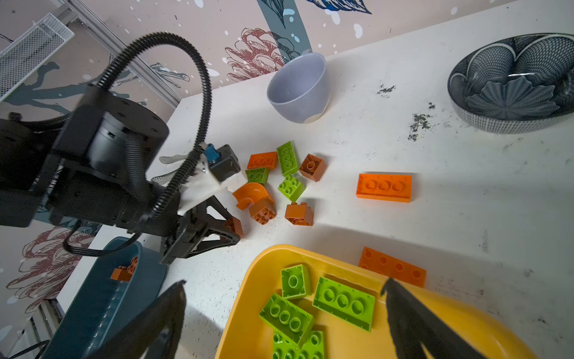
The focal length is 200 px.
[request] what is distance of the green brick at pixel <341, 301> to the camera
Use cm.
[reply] 22.8 cm
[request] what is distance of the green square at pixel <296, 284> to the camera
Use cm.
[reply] 24.5 cm
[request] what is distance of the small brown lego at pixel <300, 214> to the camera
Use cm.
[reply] 28.1 cm
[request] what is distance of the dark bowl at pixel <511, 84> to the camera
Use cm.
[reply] 24.0 cm
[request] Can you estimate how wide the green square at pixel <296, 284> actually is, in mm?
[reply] 35 mm
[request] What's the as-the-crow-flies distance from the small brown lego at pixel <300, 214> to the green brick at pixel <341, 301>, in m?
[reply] 0.107 m
